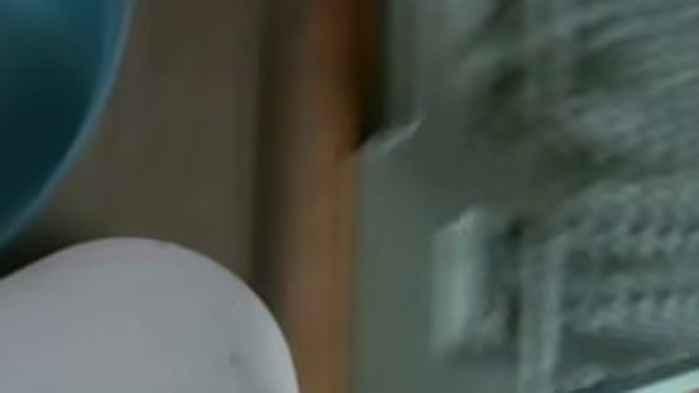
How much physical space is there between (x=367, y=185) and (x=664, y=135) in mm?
312

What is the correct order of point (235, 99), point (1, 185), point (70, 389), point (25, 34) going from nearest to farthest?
point (70, 389), point (1, 185), point (25, 34), point (235, 99)

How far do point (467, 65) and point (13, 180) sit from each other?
0.679 feet

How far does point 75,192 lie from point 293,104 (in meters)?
0.116

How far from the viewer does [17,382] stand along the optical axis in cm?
7.1

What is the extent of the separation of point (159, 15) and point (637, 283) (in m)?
0.417

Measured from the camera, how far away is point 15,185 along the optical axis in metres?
0.207

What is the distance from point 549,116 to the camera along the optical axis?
1.068 ft

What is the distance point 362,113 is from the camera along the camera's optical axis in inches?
15.24

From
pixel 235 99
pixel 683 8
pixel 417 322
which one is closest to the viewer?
pixel 235 99

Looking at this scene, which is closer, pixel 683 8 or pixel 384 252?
pixel 384 252

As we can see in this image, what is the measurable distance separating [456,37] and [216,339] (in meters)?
0.270

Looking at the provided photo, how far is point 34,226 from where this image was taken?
0.847 feet

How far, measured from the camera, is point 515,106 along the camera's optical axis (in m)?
0.334

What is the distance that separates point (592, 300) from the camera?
526 mm

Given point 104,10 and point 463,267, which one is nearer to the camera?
point 104,10

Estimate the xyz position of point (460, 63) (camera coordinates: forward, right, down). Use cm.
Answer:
(35.2, 4.8, -5.7)

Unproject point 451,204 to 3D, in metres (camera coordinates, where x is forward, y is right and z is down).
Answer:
(0.346, 0.044, 0.004)

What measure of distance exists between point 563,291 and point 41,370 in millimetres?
454

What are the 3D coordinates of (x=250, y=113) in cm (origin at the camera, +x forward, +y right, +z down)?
(33.2, -4.2, -3.4)

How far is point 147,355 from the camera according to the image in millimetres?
88

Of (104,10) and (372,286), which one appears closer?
(104,10)

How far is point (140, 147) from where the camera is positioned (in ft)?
0.956
